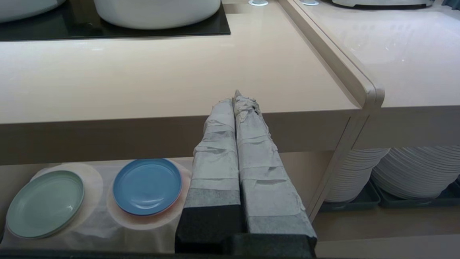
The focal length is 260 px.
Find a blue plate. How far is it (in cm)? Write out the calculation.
Pixel: (146, 186)
Edge pixels: (113, 188), (181, 186)
Apparent size = √((181 − 113)² + (188 − 186)²) = 68 px
Actual size ≈ 19.1 cm
Distance = focal length × actual size / apparent size = 260 × 19.1 / 68 = 73.0 cm
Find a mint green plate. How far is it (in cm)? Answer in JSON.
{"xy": [47, 200], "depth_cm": 70.4}
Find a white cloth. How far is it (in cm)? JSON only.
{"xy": [104, 229], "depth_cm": 66.3}
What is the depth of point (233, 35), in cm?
55.8
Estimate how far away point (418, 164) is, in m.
0.70
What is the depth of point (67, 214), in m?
0.67
